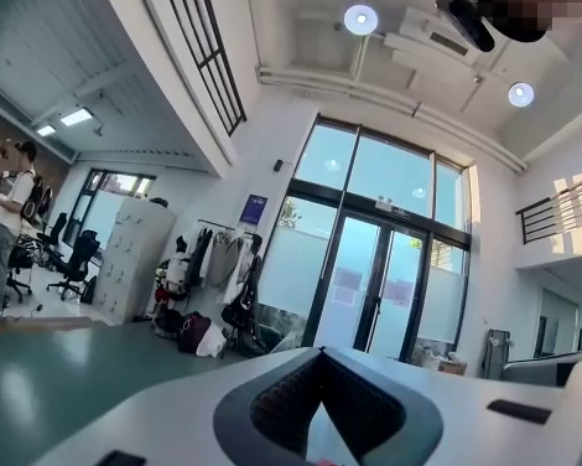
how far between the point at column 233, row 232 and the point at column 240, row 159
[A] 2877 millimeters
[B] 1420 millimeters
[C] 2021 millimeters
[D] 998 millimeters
B
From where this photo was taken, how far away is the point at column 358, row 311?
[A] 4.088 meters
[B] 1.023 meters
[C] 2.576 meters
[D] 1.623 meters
C
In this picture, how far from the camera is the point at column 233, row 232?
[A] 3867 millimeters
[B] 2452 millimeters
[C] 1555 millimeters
B
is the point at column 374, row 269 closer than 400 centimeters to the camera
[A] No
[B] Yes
B
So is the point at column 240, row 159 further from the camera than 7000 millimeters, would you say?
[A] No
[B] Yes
A
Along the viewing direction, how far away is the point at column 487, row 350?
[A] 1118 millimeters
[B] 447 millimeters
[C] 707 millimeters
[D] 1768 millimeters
D
